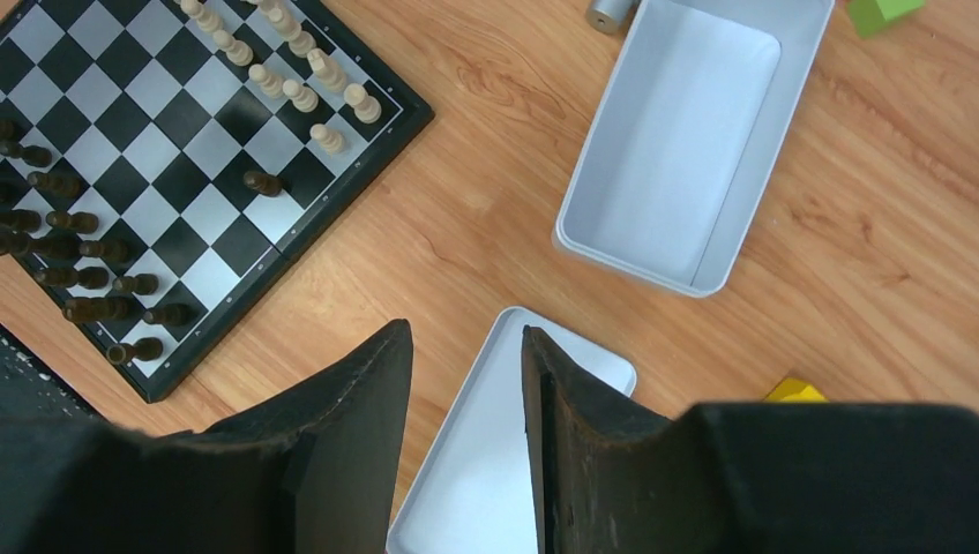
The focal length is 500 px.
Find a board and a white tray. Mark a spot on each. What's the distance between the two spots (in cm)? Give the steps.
Board: at (127, 95), depth ≈ 34.9 cm
White tray: at (688, 132), depth ≈ 33.2 cm
Difference across the image ≈ 39.3 cm
Depth difference = 34.9 - 33.2 = 1.7 cm
Straight-line distance = √(difference across the image² + depth difference²) = √(39.3² + 1.7²) = 39.3 cm
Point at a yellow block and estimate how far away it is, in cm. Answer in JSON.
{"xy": [800, 387], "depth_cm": 30.4}
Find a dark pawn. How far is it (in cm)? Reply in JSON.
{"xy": [144, 351], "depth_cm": 33.1}
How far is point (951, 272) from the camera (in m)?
0.318
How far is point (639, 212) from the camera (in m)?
0.333
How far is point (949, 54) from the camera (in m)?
0.323
